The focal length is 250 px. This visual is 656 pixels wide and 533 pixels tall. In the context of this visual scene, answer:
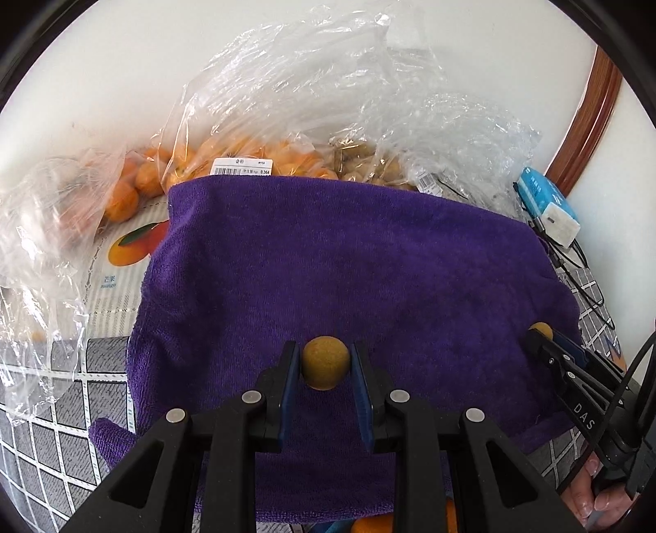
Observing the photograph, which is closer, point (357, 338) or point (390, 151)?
point (357, 338)

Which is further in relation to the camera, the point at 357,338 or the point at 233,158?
the point at 233,158

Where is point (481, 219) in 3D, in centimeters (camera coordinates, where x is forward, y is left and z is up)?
(20.2, -15.1, 6.3)

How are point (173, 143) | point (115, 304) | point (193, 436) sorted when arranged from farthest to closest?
1. point (173, 143)
2. point (115, 304)
3. point (193, 436)

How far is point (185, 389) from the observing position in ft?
0.348

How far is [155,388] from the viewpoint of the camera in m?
0.089

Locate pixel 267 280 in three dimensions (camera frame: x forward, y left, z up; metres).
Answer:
(0.162, 0.037, 0.003)

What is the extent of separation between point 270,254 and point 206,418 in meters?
0.122

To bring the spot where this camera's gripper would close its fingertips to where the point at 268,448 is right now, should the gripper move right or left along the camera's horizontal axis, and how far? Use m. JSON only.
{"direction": "left", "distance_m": 0.017}

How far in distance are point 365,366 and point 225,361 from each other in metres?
0.080

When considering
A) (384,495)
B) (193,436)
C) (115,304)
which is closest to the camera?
(193,436)

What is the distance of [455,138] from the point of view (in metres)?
0.227

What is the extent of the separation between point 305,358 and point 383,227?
0.429ft

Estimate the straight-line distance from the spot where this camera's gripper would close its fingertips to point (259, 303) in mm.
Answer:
51

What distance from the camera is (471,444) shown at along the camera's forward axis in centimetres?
5.2

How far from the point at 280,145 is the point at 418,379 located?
0.211 metres

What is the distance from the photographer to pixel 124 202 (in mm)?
170

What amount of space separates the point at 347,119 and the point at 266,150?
96mm

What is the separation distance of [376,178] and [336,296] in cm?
11.7

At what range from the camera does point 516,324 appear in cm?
17.2

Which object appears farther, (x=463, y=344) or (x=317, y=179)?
(x=317, y=179)

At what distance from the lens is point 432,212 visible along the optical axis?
0.196 m

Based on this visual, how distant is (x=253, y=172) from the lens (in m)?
0.183

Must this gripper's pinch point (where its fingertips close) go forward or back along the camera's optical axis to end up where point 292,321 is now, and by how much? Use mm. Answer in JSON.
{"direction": "forward", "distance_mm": 19}

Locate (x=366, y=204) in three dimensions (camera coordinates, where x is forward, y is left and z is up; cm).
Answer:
(18.7, -3.3, 6.2)

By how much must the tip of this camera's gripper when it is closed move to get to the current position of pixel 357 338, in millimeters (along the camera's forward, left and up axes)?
(17, -20, 3)

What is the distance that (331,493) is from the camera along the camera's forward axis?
0.096 meters
